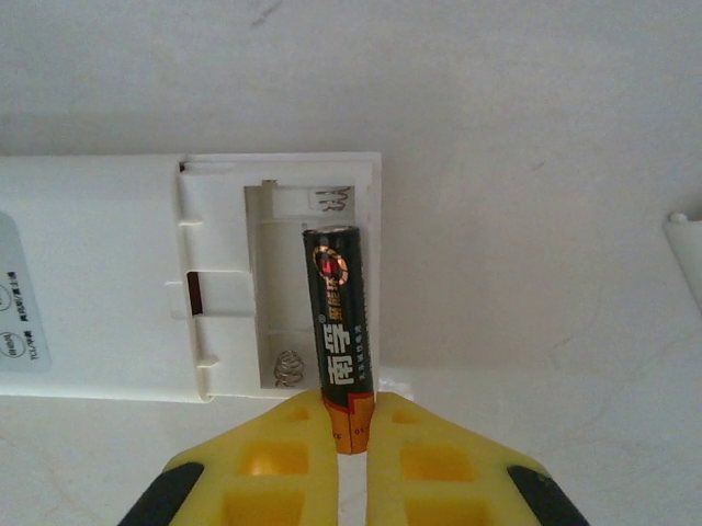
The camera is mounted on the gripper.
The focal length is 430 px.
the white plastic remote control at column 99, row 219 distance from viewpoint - 0.082 m
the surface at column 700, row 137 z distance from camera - 0.085 m
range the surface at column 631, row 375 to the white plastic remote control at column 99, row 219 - 0.122 m
